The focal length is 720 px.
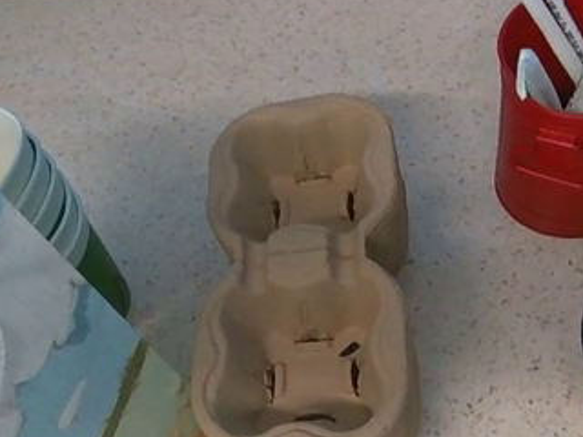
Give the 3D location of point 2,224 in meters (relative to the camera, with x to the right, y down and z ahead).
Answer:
(-0.091, 0.002, 0.220)

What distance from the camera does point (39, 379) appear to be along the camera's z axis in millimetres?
241

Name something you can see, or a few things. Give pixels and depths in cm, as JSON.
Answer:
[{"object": "bench", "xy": [469, 117], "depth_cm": 52.1}]

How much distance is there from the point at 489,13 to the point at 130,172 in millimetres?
305

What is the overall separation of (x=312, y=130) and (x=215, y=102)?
18.5 cm

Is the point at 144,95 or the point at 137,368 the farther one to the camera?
the point at 144,95

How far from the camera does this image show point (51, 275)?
24.4 centimetres

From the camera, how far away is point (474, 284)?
0.446m

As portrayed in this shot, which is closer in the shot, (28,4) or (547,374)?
(547,374)

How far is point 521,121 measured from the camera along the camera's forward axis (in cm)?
38.8

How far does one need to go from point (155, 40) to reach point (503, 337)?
409 mm

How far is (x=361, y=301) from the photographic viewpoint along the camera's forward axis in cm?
36.3

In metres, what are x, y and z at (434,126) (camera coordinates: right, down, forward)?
(0.101, -0.064, 0.524)

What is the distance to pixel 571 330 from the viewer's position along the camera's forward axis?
41.6 centimetres

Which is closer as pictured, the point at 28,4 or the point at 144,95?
the point at 144,95

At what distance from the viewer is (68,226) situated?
0.391 m

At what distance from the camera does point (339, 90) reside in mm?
566

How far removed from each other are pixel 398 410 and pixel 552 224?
191 mm
